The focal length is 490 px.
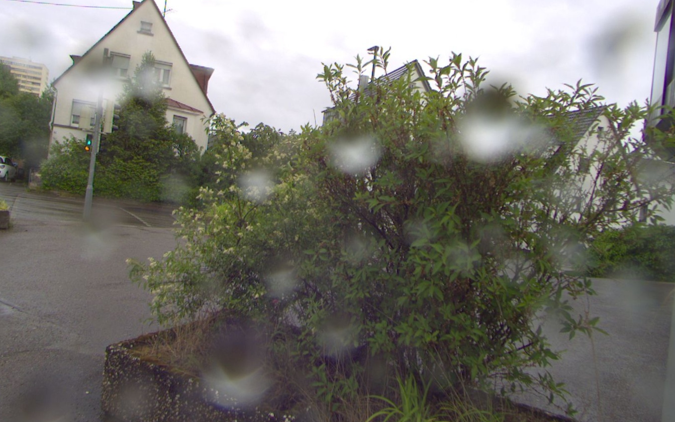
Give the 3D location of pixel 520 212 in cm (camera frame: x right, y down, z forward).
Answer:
(87, 1, 243)

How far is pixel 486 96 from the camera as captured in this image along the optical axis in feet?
7.10

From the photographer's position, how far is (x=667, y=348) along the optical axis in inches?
237

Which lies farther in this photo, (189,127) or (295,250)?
(189,127)

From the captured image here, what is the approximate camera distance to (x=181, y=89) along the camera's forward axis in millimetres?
27108

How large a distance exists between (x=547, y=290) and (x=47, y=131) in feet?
110

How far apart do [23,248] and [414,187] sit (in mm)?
6887

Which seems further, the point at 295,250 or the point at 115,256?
the point at 115,256

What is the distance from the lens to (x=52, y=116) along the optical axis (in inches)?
972

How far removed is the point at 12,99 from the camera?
99.7 ft

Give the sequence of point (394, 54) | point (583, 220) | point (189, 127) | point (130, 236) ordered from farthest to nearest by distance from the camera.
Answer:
point (189, 127) → point (130, 236) → point (583, 220) → point (394, 54)

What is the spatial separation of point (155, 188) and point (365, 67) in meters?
23.3

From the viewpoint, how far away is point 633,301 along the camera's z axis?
8412 mm

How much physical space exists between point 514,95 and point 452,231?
0.92 m

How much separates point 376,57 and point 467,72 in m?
0.50

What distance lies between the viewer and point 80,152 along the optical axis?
22794 millimetres

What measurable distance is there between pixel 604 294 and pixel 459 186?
0.67m

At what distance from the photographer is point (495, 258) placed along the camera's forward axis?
2.06 metres

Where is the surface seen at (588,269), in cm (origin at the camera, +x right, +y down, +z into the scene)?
(113, 25, 234)

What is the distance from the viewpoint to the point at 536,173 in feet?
6.48

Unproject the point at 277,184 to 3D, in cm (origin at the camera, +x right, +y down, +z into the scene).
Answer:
(-39, -16, 318)

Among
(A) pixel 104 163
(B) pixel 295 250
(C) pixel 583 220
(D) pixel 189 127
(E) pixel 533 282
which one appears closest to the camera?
(E) pixel 533 282
